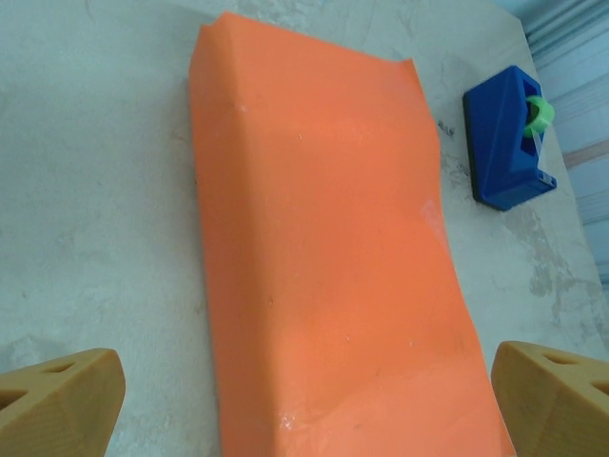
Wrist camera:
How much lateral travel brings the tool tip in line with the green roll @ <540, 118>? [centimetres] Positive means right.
26.0
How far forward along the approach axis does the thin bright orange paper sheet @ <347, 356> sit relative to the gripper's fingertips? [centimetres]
6.9
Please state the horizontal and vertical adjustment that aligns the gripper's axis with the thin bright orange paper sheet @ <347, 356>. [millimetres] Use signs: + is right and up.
(22, -68)
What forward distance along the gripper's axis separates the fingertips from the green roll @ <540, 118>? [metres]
0.348
